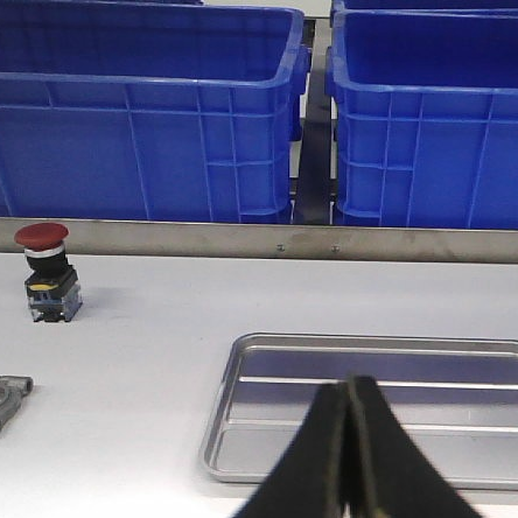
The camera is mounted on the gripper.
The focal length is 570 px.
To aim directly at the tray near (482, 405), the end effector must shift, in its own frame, down.
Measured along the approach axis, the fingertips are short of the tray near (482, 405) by 0.242 m.
